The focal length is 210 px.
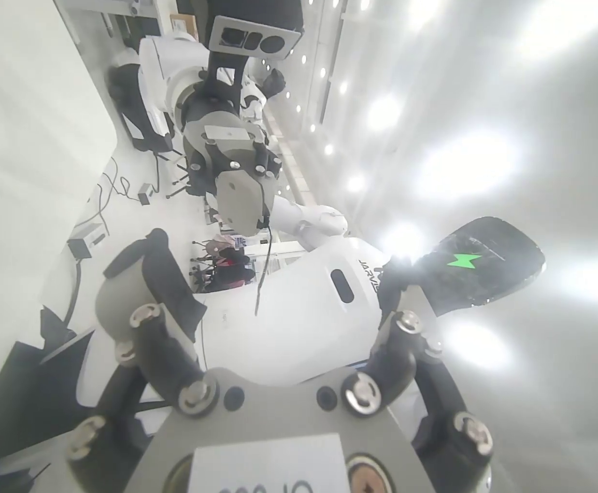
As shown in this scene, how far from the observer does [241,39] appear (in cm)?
14.5

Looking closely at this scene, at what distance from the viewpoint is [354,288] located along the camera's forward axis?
38.8 cm

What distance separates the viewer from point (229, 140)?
0.193 m

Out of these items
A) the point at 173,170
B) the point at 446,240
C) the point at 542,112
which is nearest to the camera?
the point at 446,240

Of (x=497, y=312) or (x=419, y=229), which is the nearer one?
(x=497, y=312)

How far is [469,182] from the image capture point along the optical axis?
215.46 inches

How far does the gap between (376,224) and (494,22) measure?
522.6 centimetres

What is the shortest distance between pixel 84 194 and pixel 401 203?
778.3cm

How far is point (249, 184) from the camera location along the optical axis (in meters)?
0.162

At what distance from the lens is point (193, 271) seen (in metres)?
4.193

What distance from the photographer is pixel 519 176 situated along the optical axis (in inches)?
182.28

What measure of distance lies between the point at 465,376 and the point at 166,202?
227.39 inches

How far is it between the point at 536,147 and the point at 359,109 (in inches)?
184.96

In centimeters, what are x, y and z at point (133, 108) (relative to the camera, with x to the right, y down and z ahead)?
(-148.6, -123.8, 183.2)

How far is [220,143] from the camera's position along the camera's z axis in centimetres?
18.8

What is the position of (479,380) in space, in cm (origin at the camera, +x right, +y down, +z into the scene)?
(309.4, 231.3, 393.1)

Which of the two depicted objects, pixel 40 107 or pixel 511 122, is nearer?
pixel 40 107

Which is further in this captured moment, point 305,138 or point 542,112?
point 305,138

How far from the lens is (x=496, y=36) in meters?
4.709

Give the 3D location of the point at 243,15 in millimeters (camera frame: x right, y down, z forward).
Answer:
(-35, -145, 132)

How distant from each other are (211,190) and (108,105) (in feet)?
8.204

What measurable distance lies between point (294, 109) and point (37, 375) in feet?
31.932

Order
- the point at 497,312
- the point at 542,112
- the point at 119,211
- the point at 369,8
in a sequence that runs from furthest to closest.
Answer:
the point at 369,8 → the point at 542,112 → the point at 497,312 → the point at 119,211
